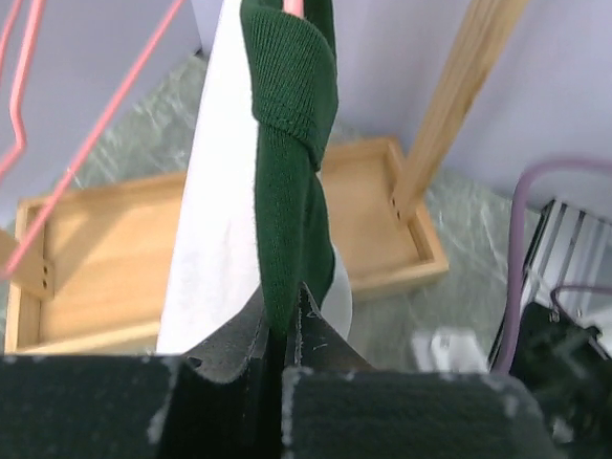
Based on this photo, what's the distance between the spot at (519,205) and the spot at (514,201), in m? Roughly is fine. 0.01 m
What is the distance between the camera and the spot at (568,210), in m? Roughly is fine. 0.66 m
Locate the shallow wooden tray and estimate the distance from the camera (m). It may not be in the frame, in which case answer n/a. (106,259), 0.59 m
